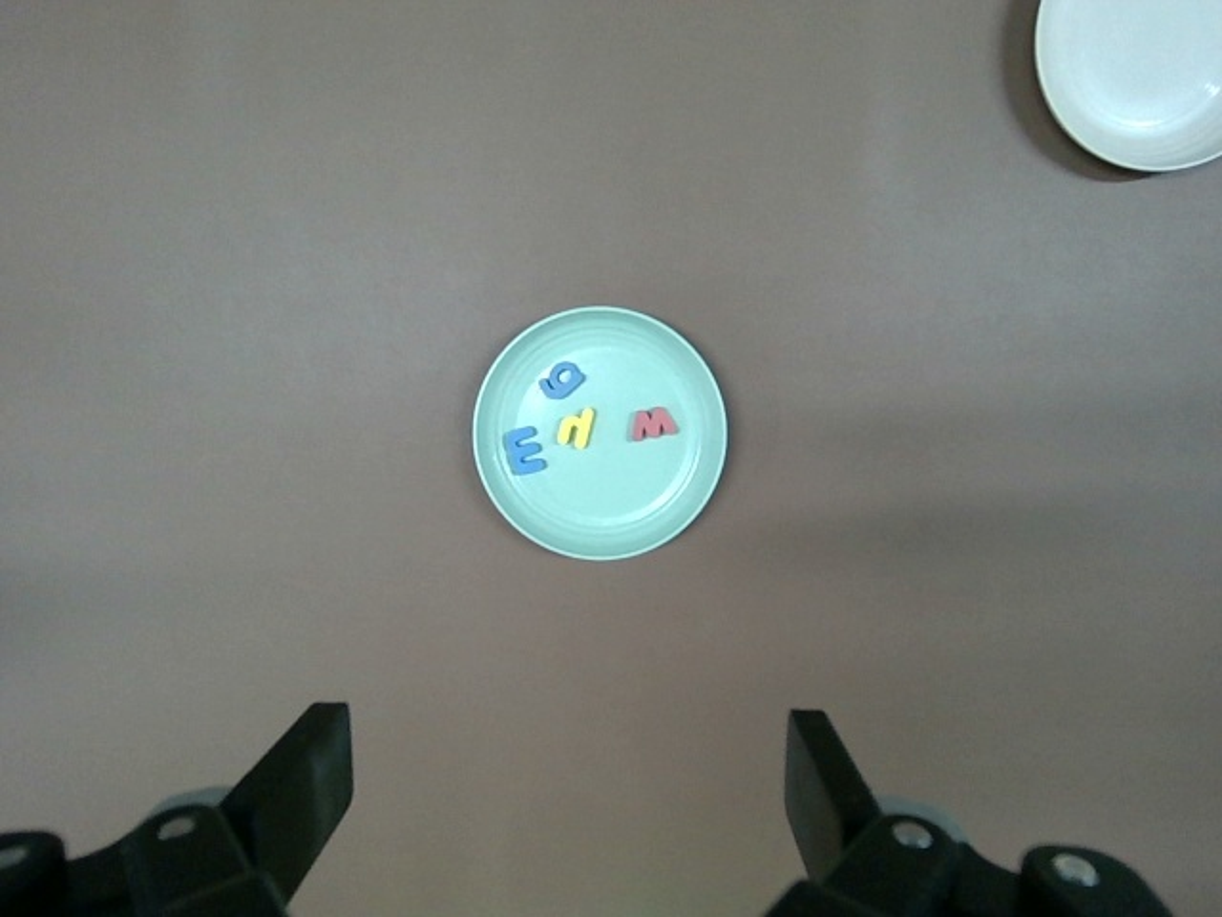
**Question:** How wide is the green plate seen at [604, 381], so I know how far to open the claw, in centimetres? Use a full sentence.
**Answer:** Width-wise, the green plate seen at [604, 381] comes in at 20 centimetres.

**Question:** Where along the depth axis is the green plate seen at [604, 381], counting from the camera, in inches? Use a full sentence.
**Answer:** The camera sees the green plate seen at [604, 381] at a depth of 24 inches.

